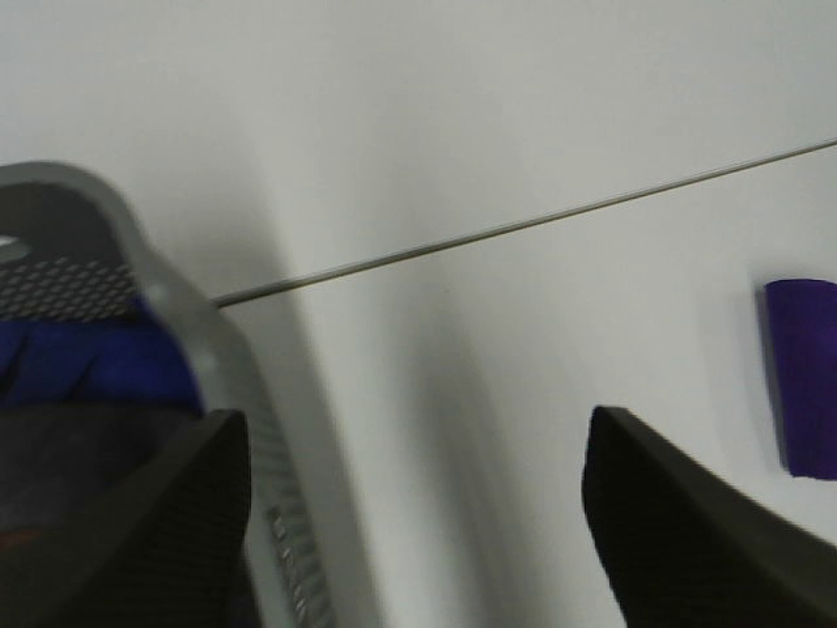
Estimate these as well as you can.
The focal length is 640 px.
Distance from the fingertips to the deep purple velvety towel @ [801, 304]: 14.5 inches.
